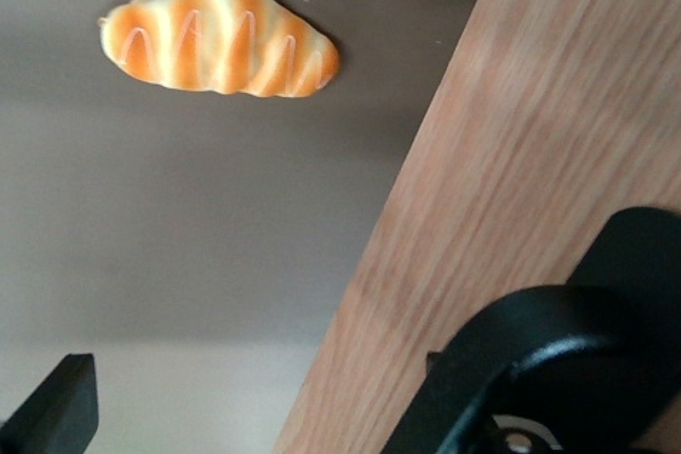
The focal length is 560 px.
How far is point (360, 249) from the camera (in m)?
0.444
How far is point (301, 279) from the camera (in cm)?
44.7
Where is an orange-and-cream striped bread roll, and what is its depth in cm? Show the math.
Location: (217, 42)
Endpoints: (99, 30), (337, 47)
Size in the image = √((337 − 99)² + (47 − 30)²) = 239 px
Physical size ≈ 13.5 cm
Distance = focal length × physical size / size in the image = 560 × 13.5 / 239 = 31.6 cm
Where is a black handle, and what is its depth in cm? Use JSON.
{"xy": [637, 290], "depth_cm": 10.6}
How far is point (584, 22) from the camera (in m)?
0.127
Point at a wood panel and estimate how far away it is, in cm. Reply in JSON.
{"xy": [548, 134], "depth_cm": 13.3}
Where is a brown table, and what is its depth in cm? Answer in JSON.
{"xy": [550, 92], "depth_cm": 13.4}
